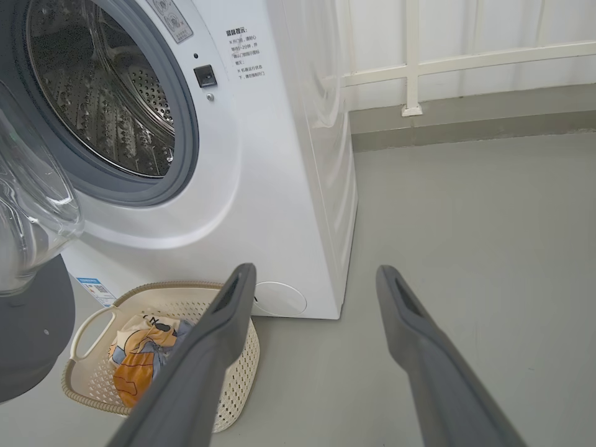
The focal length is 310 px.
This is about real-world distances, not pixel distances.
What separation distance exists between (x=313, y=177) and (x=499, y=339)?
398 mm

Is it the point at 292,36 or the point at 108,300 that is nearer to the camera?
the point at 292,36

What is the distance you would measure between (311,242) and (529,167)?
28.89 inches

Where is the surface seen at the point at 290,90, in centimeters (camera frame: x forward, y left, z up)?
(32.2, 0.8, 13.9)

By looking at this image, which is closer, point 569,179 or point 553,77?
point 569,179

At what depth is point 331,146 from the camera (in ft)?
1.656

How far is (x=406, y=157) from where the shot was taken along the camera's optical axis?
1001 millimetres

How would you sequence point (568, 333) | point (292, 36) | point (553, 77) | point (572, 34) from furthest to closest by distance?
point (553, 77) > point (572, 34) > point (568, 333) > point (292, 36)

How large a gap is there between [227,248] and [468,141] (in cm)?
88.1

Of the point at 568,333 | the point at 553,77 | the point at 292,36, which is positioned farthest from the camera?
the point at 553,77

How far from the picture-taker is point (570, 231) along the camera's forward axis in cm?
61.0

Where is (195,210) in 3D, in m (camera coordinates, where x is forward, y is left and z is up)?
(0.472, 0.154, 0.019)

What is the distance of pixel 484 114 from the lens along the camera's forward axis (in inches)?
37.44

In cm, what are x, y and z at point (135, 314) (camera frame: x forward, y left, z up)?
(57.3, 30.0, -16.8)

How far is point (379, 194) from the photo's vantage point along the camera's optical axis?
0.868 m

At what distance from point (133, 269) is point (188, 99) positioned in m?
0.376

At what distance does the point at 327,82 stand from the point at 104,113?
464mm

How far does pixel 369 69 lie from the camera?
1.016 meters

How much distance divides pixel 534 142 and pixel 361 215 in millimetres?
599

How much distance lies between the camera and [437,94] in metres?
1.089

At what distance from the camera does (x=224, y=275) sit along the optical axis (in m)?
0.537

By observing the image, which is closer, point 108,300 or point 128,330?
point 128,330

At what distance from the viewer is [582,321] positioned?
1.532 feet
